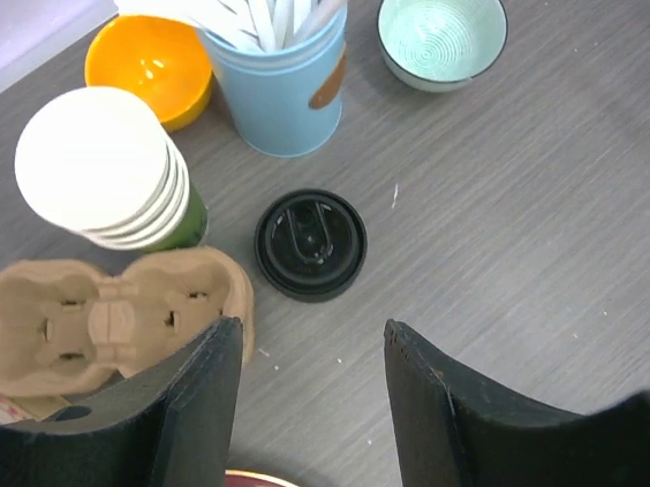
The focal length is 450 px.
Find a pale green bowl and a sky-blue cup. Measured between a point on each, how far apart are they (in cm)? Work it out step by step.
Pale green bowl: at (441, 30), depth ≈ 42.4 cm
Sky-blue cup: at (280, 106), depth ≈ 34.0 cm
Gap in the image plane ≈ 17.7 cm
Depth gap = 42.4 - 34.0 = 8.4 cm
Distance = sqrt(gap in the image plane^2 + depth gap^2) = sqrt(17.7^2 + 8.4^2) = 19.6 cm
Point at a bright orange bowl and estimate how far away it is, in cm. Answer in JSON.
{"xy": [153, 66], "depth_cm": 42.5}
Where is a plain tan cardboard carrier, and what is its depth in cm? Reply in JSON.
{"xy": [103, 319], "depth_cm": 34.4}
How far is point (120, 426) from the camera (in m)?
0.060
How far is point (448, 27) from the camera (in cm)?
42.1
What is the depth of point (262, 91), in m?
0.321
